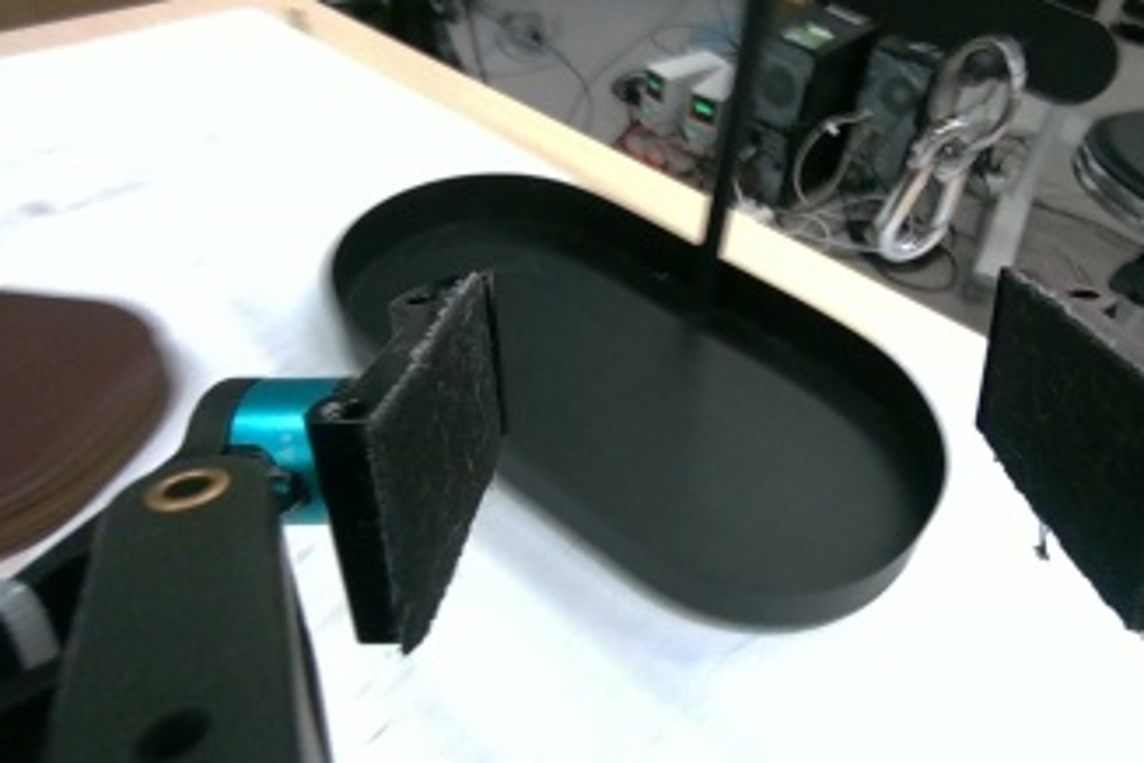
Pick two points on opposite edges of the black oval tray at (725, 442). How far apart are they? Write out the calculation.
Real size ≈ 29.4 cm
Edges: (359, 224), (908, 553)
Size in the image = √((908 - 359)² + (553 - 224)²) = 640 px
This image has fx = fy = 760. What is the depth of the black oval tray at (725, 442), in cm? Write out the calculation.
Distance = focal length · real size / size in the image = 760 · 29.4 / 640 = 34.9 cm
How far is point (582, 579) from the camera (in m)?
0.278
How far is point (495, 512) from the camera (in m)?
0.293
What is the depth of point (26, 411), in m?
0.266
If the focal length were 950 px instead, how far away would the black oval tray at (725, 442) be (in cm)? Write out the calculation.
Distance = focal length · real size / size in the image = 950 · 29.4 / 640 = 43.6 cm
